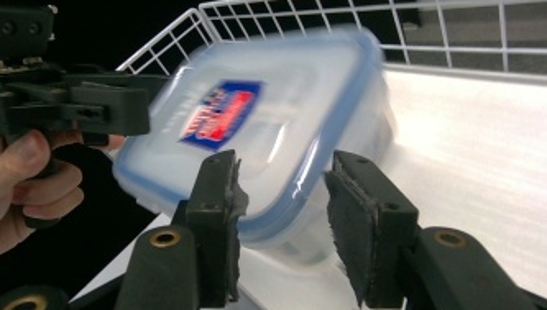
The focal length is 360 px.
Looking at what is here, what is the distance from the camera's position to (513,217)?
32.3 centimetres

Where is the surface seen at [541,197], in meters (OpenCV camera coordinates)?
(0.237, 0.038, 0.327)

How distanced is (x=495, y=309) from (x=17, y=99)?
0.218 meters

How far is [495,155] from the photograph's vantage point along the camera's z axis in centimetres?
37.7

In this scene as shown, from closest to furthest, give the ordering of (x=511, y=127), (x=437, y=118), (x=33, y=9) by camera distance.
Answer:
(x=33, y=9) → (x=511, y=127) → (x=437, y=118)

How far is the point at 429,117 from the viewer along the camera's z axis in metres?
0.451

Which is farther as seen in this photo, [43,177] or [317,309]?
[317,309]

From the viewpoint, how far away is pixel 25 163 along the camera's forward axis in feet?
0.663

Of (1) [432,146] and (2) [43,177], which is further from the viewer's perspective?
(1) [432,146]

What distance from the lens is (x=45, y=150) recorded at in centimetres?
20.7

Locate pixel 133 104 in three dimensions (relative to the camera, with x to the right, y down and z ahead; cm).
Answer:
(-7.0, -2.6, 17.5)

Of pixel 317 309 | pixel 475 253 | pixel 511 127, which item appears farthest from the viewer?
pixel 511 127

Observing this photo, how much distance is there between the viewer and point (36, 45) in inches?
8.94

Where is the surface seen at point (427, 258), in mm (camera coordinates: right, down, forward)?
(28, 19, 66)

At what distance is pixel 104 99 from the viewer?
17.6cm

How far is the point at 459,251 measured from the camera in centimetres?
6.6

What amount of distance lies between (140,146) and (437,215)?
0.283 metres

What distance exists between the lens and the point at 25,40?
0.217 meters

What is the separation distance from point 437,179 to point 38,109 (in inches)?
14.30

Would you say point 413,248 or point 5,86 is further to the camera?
point 5,86

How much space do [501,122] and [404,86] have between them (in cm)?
14.0

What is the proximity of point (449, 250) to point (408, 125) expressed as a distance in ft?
1.370
